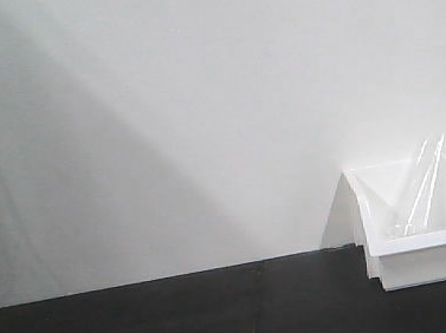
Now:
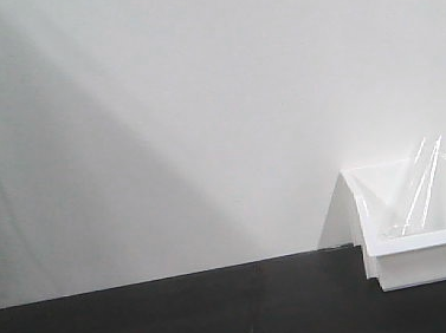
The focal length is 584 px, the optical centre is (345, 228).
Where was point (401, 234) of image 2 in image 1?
[403, 234]
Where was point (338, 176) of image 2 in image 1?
[341, 176]
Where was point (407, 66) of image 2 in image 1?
[409, 67]
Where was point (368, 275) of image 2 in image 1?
[370, 275]
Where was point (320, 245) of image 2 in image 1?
[322, 244]
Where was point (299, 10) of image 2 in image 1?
[302, 10]
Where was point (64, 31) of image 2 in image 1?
[68, 31]
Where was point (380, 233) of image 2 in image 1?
[382, 233]
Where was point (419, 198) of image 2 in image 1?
[421, 199]
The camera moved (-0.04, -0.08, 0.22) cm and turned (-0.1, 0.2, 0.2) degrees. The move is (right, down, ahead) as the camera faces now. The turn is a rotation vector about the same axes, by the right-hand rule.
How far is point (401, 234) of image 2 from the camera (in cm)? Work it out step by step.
Same point in image 1: (403, 234)
Lens distortion: small
With the camera's turn undone = (403, 234) rotated by (0.1, -0.2, -0.2) degrees = (401, 233)
Parallax in y = 233 - 234 = -1 px, too small to triangulate
Depth by eye ~ 82.4 cm
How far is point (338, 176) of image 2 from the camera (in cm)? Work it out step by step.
Same point in image 1: (341, 176)
Lens distortion: small
With the camera's turn undone = (341, 176) rotated by (0.1, -0.2, -0.2) degrees = (339, 175)
Parallax in x = 339 - 338 = 1 px, too small to triangulate
Depth by eye ~ 85.4 cm
